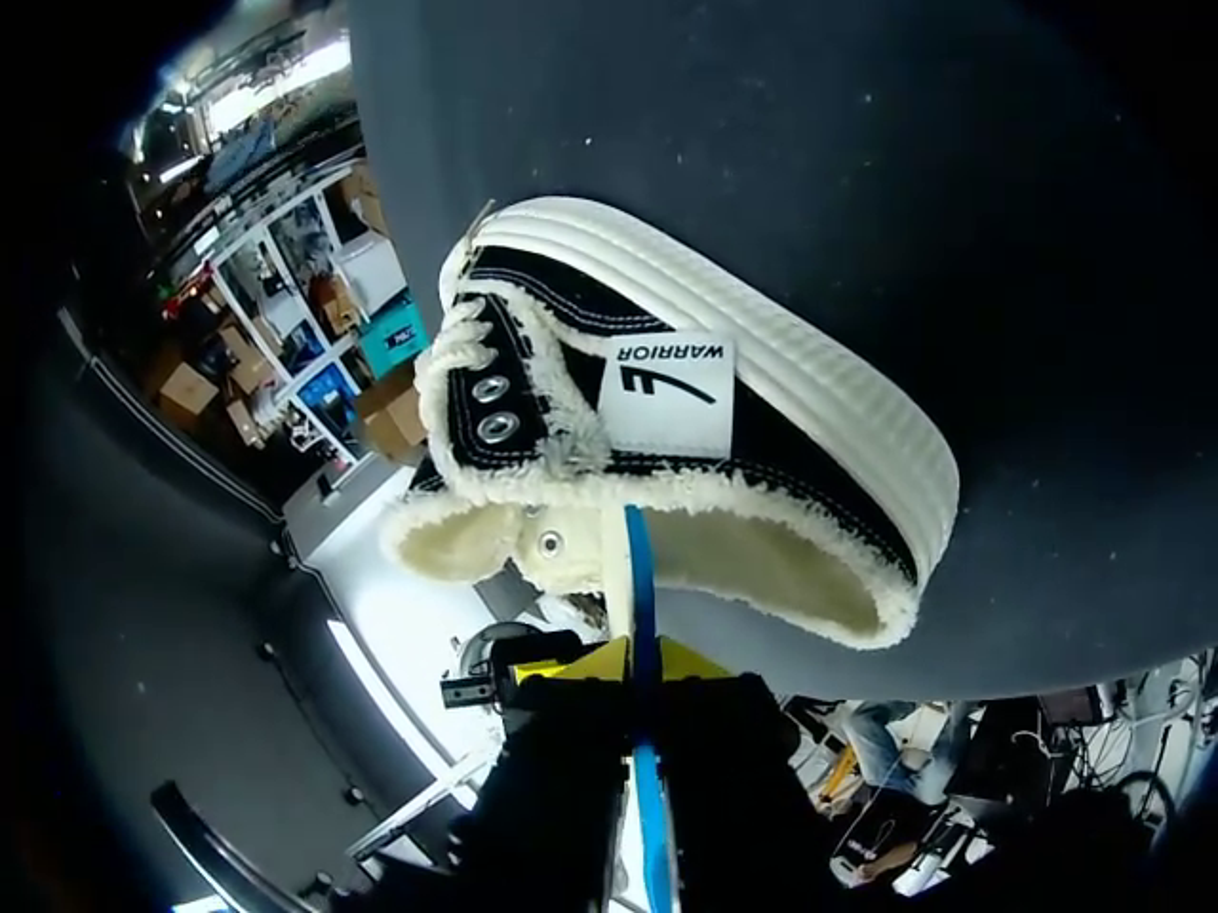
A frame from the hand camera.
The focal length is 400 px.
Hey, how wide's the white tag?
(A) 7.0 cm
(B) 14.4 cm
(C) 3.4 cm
(C) 3.4 cm

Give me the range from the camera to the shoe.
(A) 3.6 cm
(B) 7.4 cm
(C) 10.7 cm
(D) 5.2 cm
(C) 10.7 cm

